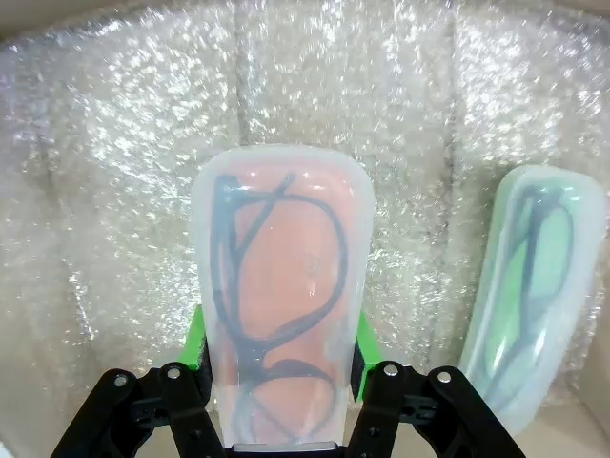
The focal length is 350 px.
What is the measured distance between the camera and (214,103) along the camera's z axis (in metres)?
0.142

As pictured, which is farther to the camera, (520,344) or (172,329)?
(172,329)

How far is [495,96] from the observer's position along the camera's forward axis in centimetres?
13.2

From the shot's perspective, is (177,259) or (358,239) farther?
(177,259)

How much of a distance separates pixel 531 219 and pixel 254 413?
0.147 meters

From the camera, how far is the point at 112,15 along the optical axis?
11.8 centimetres

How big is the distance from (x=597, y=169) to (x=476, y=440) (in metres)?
0.157

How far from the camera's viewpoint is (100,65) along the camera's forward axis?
0.136m

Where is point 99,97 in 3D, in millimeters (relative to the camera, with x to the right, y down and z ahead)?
(-103, -69, 142)

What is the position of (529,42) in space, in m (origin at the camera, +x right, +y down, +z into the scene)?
(0.106, -0.091, 0.120)

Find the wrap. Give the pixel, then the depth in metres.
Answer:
(419, 191), 0.149 metres

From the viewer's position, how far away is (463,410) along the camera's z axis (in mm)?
83

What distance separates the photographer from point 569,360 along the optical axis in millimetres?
166

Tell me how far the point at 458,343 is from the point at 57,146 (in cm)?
24.4

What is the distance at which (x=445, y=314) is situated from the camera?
167 mm

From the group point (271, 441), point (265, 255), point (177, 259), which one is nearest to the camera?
point (265, 255)

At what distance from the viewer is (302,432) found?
0.452 ft

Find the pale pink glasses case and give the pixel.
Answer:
(281, 277)

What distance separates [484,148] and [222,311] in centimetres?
13.2
